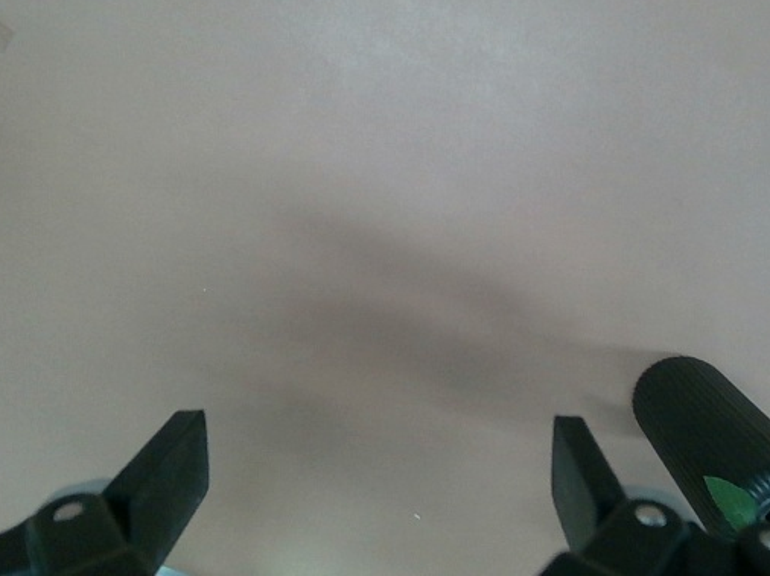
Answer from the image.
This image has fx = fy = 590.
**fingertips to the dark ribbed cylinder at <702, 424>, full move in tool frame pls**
23.7 cm to the right, then 14.5 cm down, then 28.8 cm forward

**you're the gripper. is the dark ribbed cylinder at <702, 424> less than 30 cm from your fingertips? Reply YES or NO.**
NO

